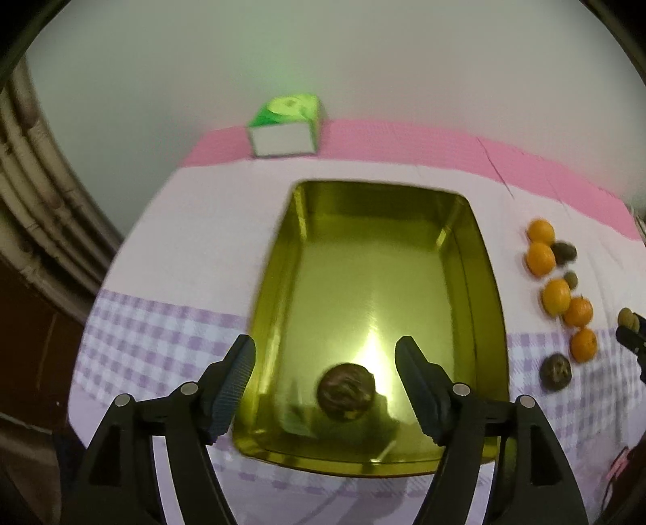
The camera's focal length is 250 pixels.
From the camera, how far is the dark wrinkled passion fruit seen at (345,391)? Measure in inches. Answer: Somewhere near 5.9 inches.
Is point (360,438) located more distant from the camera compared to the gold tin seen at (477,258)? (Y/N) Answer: N
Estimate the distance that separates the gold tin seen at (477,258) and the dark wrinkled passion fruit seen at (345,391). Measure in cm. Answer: It comes to 15.6 centimetres.
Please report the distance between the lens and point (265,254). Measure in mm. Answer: 243 millimetres from the camera.
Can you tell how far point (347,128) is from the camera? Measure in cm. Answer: Around 38.7 centimetres.
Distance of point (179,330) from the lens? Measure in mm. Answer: 202 millimetres, roughly.
